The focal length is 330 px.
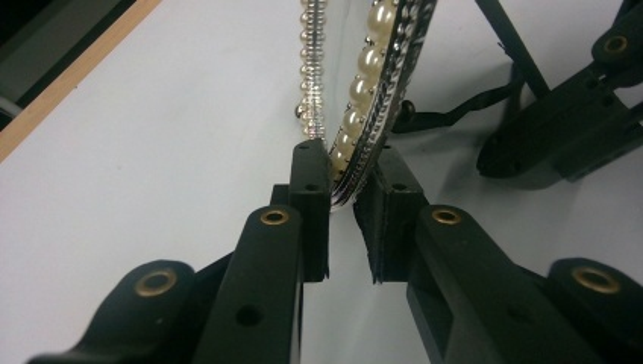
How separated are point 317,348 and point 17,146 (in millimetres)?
313

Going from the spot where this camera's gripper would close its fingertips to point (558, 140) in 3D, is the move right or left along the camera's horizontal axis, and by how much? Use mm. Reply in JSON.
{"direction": "right", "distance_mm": 66}

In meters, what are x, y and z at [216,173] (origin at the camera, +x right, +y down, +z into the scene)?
(-0.064, -0.005, 0.198)

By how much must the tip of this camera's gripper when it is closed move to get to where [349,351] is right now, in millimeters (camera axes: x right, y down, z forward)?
(6, 72, 23)

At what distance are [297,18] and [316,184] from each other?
0.222 m

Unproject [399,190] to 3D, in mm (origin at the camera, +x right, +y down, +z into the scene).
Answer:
(20, 2, 84)

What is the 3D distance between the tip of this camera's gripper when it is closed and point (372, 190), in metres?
0.019

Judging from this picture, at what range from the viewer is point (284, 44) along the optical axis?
25.0cm

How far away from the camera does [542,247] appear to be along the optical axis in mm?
129

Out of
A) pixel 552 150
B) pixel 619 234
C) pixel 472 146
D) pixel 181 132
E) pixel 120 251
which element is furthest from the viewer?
pixel 181 132

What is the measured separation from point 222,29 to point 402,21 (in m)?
0.265

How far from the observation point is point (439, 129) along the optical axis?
17.1cm

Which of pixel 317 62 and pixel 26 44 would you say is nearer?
pixel 317 62

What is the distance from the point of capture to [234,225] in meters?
0.177

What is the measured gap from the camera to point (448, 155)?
0.162m

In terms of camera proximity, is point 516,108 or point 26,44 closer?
point 516,108

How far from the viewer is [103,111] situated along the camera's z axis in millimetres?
267

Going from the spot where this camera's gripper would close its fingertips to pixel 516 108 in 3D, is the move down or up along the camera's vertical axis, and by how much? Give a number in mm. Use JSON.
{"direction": "up", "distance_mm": 32}

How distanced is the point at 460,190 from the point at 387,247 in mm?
83

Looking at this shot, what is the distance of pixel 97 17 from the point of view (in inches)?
56.39

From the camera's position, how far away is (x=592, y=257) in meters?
0.123

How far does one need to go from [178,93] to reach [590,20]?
0.879 feet

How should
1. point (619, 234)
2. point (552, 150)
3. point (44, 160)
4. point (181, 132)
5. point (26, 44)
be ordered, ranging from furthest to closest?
point (26, 44), point (44, 160), point (181, 132), point (619, 234), point (552, 150)

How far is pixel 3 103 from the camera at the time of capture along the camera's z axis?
1.288 metres

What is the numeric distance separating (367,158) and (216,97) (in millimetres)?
181

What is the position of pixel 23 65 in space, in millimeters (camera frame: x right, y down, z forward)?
(-1204, -470, 1321)

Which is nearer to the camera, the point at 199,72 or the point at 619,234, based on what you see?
the point at 619,234
